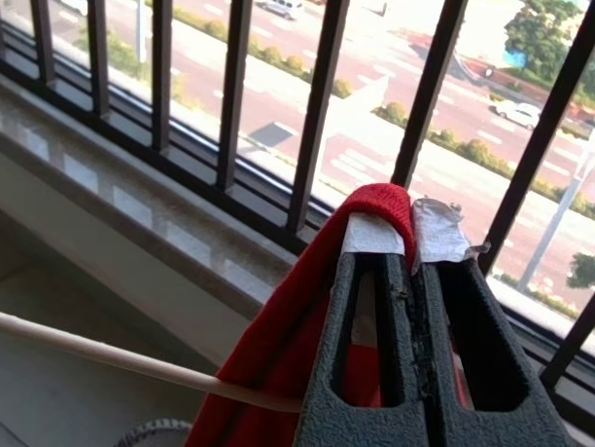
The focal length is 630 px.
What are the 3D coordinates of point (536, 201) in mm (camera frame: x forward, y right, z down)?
(713, 275, -26)

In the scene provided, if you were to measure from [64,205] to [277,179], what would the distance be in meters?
0.39

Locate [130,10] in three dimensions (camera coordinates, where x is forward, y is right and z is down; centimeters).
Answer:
(98.3, -25.1, -32.1)

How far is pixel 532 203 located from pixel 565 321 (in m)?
0.17

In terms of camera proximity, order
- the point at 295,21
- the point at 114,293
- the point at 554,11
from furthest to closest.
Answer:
the point at 114,293
the point at 295,21
the point at 554,11

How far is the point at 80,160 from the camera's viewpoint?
3.445ft

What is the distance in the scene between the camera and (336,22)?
2.455ft

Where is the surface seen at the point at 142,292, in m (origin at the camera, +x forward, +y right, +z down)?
(1.075, -0.258, 0.115)

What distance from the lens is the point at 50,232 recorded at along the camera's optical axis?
1190 mm

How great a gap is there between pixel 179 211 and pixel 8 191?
41.9 centimetres

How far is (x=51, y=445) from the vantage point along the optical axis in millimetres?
964

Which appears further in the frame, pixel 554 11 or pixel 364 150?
pixel 364 150

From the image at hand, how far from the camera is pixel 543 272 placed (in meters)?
0.75

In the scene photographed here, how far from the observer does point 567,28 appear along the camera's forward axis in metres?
0.60

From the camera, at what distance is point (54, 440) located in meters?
0.97

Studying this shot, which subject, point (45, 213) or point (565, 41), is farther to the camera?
point (45, 213)

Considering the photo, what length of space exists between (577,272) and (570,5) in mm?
305

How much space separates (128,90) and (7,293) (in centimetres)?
43.2

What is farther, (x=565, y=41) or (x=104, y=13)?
(x=104, y=13)

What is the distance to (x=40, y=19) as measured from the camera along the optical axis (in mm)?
1067

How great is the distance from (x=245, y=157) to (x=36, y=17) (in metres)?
0.42

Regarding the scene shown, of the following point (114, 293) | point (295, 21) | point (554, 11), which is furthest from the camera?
point (114, 293)

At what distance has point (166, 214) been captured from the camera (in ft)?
3.20
